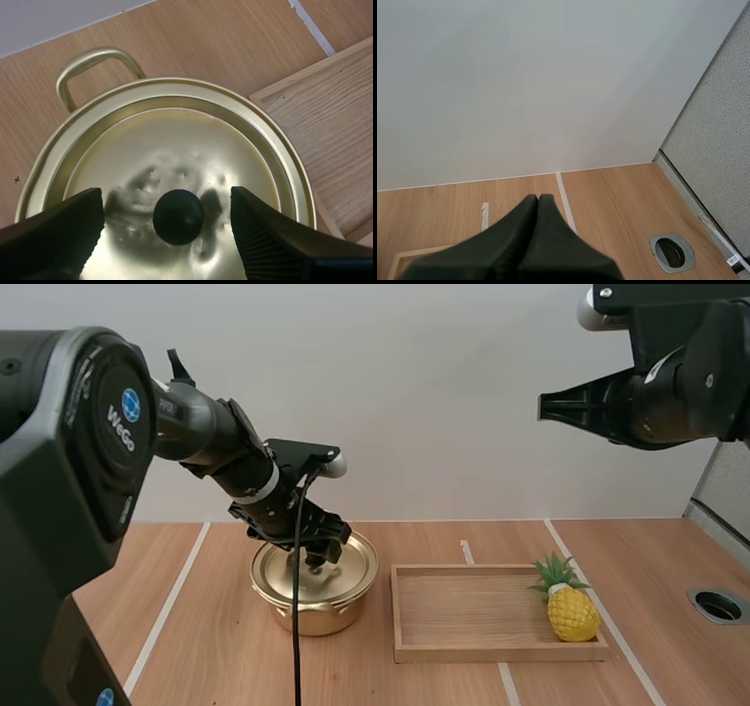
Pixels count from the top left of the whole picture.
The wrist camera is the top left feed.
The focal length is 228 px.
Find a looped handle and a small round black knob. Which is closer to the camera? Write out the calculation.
Looped handle: pixel (91, 58), depth ≈ 13.0 cm
Small round black knob: pixel (178, 216), depth ≈ 10.5 cm
Comparison: 10.5 < 13.0
Answer: small round black knob
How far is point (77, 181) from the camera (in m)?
0.13
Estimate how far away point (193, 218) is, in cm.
10.6
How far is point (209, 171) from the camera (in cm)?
13.9
